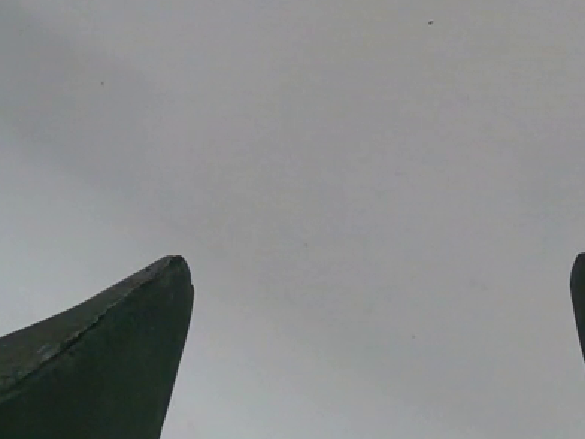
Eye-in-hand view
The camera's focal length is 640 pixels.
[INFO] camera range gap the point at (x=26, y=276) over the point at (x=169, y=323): 25.4 centimetres
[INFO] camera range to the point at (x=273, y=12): 39.1 centimetres
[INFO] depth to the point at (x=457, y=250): 35.7 centimetres
